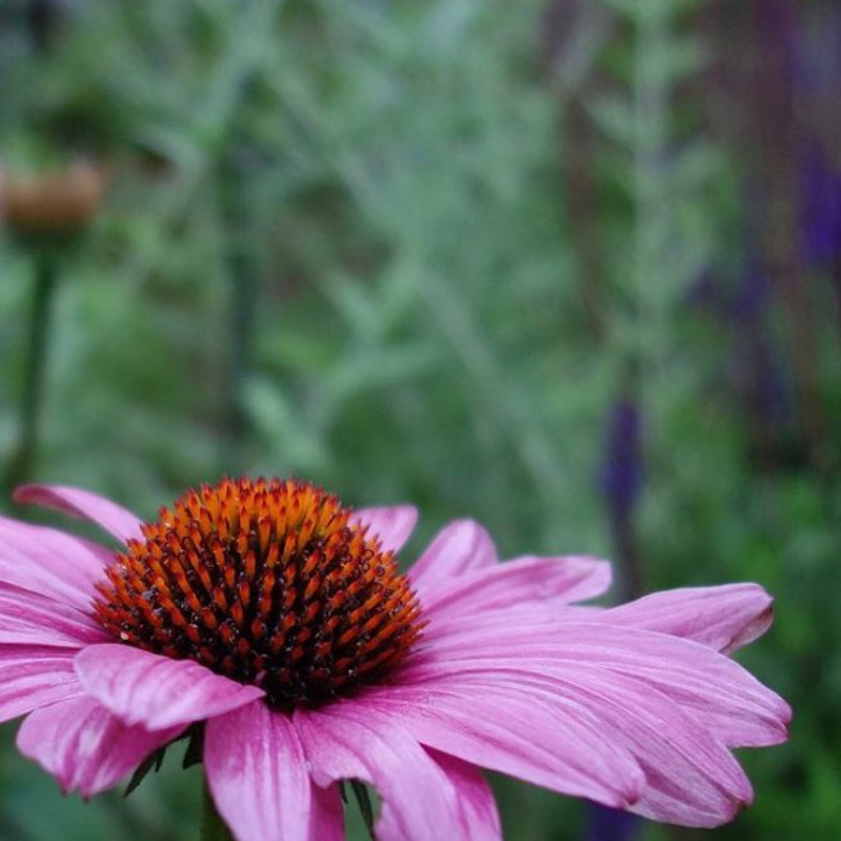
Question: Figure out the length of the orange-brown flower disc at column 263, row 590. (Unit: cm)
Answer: About 3.7 cm.

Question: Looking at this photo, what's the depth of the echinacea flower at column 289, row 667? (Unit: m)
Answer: About 0.275 m.

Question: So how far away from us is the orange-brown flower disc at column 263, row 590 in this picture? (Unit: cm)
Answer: About 28.0 cm from the camera.

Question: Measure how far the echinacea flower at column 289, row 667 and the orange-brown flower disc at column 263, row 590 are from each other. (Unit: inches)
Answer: It's about 0.4 in.

